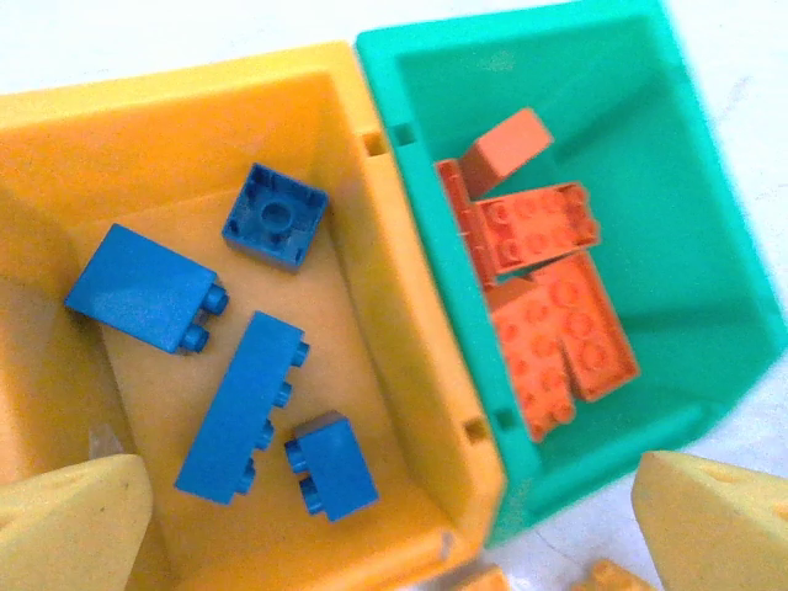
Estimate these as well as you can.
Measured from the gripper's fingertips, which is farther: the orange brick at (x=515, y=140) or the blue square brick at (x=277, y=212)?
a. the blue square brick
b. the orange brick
b
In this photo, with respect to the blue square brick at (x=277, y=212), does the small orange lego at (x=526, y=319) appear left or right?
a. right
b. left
a
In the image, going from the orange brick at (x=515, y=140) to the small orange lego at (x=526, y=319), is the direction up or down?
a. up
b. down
b
